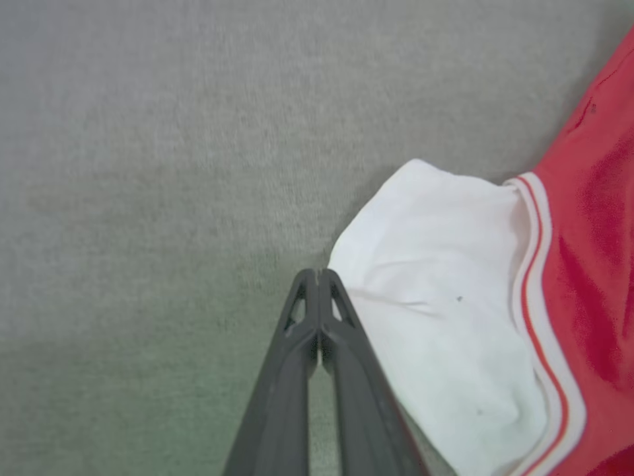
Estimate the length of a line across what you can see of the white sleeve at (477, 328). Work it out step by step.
Actual size ≈ 12.8 cm
Edge pixels: (395, 172), (538, 442)
Apparent size = √((538 − 395)² + (442 − 172)²) = 306 px
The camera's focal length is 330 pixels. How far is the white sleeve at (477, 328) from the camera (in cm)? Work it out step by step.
Depth = focal length × actual size ÷ apparent size = 330 × 12.8 ÷ 306 = 13.8 cm
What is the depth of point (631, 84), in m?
0.186
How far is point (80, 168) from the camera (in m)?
0.156
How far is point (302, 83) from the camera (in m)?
0.183
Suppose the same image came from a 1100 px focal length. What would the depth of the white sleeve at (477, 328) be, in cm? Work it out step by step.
Depth = focal length × actual size ÷ apparent size = 1100 × 12.8 ÷ 306 = 46.0 cm
